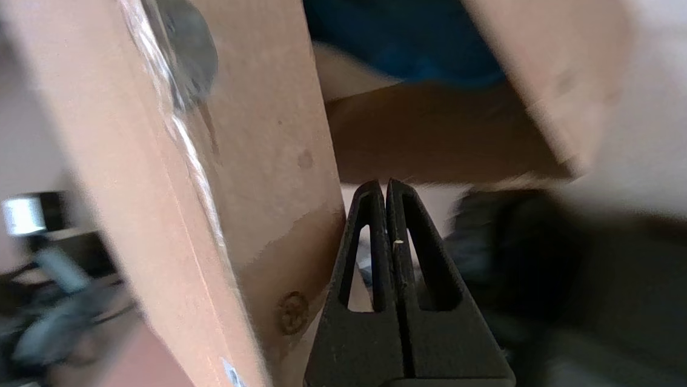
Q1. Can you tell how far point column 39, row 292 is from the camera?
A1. 14.5 inches

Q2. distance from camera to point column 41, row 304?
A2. 14.5 inches

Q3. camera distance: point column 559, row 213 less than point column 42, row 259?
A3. No

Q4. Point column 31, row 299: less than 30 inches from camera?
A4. Yes

